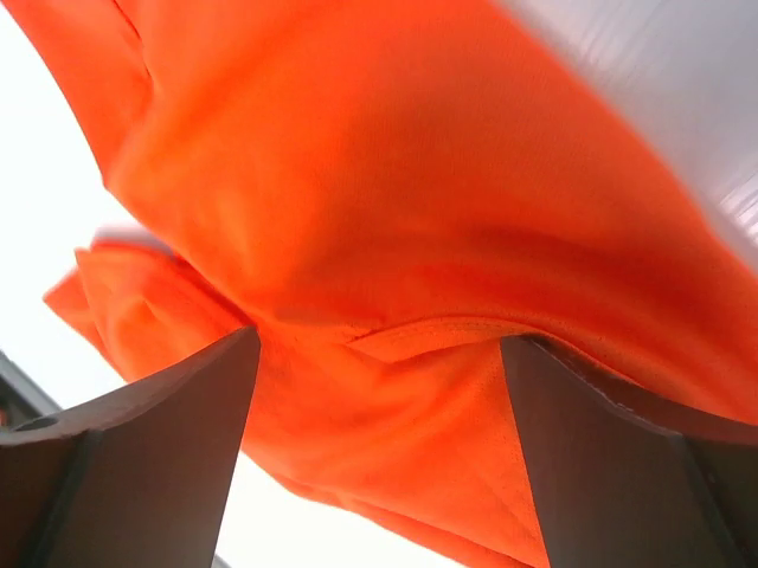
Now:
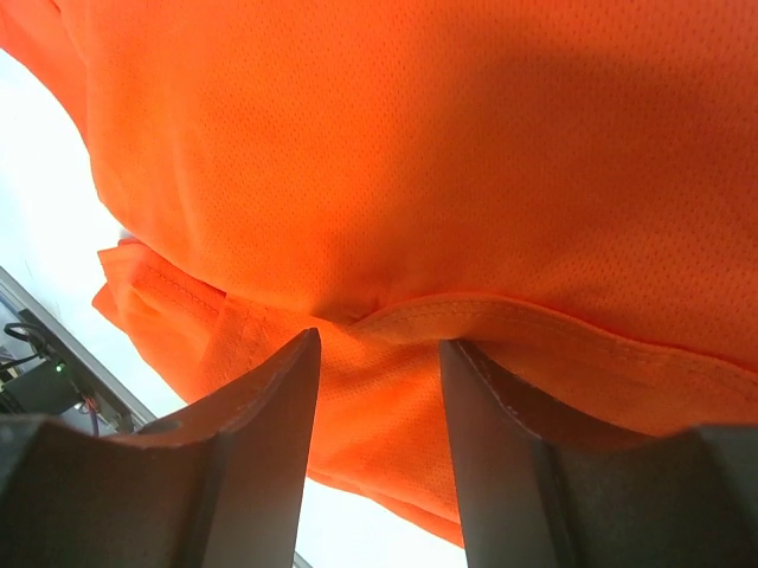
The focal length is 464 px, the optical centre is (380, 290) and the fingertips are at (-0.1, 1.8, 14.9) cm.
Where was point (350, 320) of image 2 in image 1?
[351, 339]
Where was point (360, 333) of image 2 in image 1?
[362, 352]
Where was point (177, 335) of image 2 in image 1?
[167, 347]
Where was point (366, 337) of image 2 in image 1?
[369, 358]
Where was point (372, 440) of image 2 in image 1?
[379, 453]
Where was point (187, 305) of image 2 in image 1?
[197, 321]
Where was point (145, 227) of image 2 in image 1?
[185, 242]
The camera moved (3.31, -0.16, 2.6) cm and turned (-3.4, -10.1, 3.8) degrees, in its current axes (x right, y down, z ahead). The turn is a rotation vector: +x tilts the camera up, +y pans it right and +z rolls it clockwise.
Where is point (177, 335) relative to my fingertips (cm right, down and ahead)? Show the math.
In image 1: (167, 347)
Lens distortion: small
With the camera's turn undone = (167, 347) rotated by (3.4, 10.1, -3.8) degrees = (263, 327)
Shift in x = 263 - 177 = 86 px
Pixels from centre = 263 - 380 = -117 px
Depth = (focal length * move right - pixels from centre * move ahead) / shift = (464 * 3.31 - (-117) * 2.6) / 86 = (1535.84 - (-304.2)) / 86 = 1840.04 / 86 = 21.4 cm
Right of the camera = (x - centre x) * depth / focal length = (177 - 380) * 21.4 / 464 = -9.4 cm
Down from the camera = (y - centre y) * depth / focal length = (335 - 290) * 21.4 / 464 = 2.1 cm
From the fingertips = (right, down, depth) - fingertips = (-9.4, 2.1, 21.4) - (-0.1, 1.8, 14.9) = (-9.3, 0.3, 6.5) cm
Between the fingers? no
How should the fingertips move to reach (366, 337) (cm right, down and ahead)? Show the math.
In image 1: (369, 358)
Lens distortion: small
With the camera's turn undone = (369, 358) rotated by (3.4, 10.1, -3.8) degrees = (455, 329)
Shift in x = 455 - 366 = 89 px
Pixels from centre = 455 - 380 = 75 px
Depth = (focal length * move right - pixels from centre * move ahead) / shift = (464 * 3.31 - 75 * 2.6) / 89 = (1535.84 - 195) / 89 = 1340.84 / 89 = 15.1 cm
Right of the camera = (x - centre x) * depth / focal length = (366 - 380) * 15.1 / 464 = -0.5 cm
Down from the camera = (y - centre y) * depth / focal length = (337 - 290) * 15.1 / 464 = 1.5 cm
From the fingertips = (right, down, depth) - fingertips = (-0.5, 1.5, 15.1) - (-0.1, 1.8, 14.9) = (-0.4, -0.3, 0.2) cm
Between the fingers? yes
